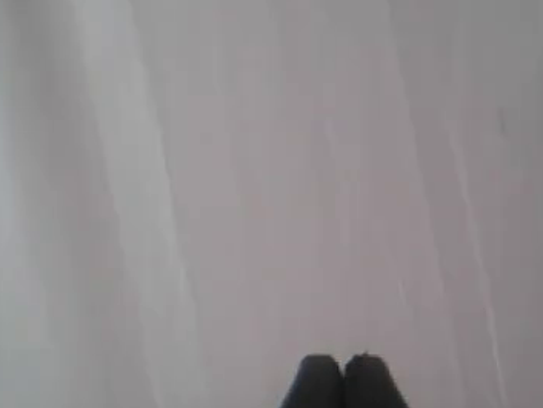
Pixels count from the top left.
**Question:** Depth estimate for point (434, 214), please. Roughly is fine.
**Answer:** Roughly 52cm from the viewpoint.

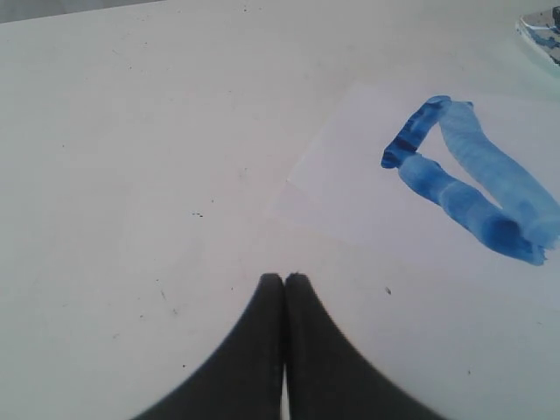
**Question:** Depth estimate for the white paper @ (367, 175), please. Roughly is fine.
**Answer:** Roughly 33cm from the viewpoint.

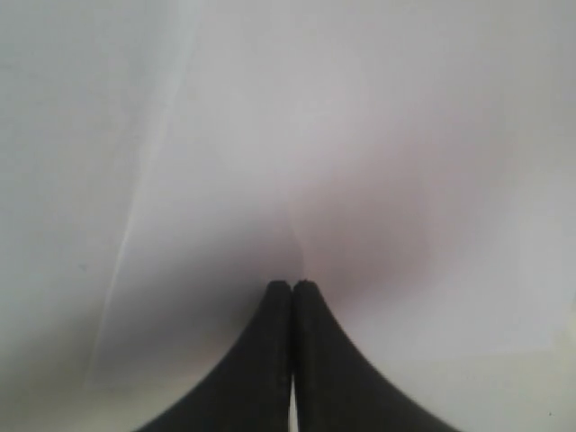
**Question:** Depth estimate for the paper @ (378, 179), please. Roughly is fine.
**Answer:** Roughly 15cm from the viewpoint.

